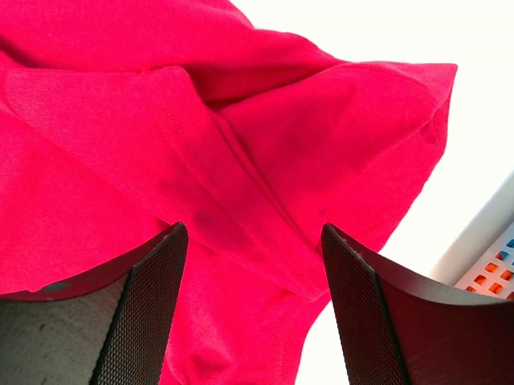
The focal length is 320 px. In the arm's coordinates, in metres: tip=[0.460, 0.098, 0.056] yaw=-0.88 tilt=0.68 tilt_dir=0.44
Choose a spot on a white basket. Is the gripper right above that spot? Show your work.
White basket: pixel (490, 277)
Going straight down, the gripper lands at: (244, 215)
Offset right in the picture ≈ 0.155 m
Offset up in the picture ≈ -0.044 m
Picture right, in the arm's axes = (cos(yaw), sin(yaw)) = (cos(-0.88), sin(-0.88)) = (0.637, -0.771)
Picture up, in the arm's axes = (-sin(yaw), cos(yaw)) = (0.771, 0.637)
Move = offset right · picture right + offset up · picture up = 0.155 · (0.637, -0.771) + (-0.044) · (0.771, 0.637) = (0.065, -0.148) m
New position = tip + move = (0.460, 0.098) + (0.065, -0.148) = (0.525, -0.050) m
Distance to move = √(0.065² + (-0.148)²) = 0.162 m
Lined up (within 0.02 m)? 0.162 ≥ 0.02, so no
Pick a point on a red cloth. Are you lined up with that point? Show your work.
Red cloth: pixel (152, 114)
Going straight down, the gripper lands at: (244, 215)
Offset right in the picture ≈ -0.043 m
Offset up in the picture ≈ 0.053 m
Picture right, in the arm's axes = (cos(yaw), sin(yaw)) = (cos(-0.88), sin(-0.88)) = (0.637, -0.771)
Picture up, in the arm's axes = (-sin(yaw), cos(yaw)) = (0.771, 0.637)
Move = offset right · picture right + offset up · picture up = -0.043 · (0.637, -0.771) + 0.053 · (0.771, 0.637) = (0.013, 0.067) m
New position = tip + move = (0.460, 0.098) + (0.013, 0.067) = (0.473, 0.165) m
Distance to move = √(0.013² + 0.067²) = 0.068 m
Lined up (within 0.02 m)? 0.068 ≥ 0.02, so no
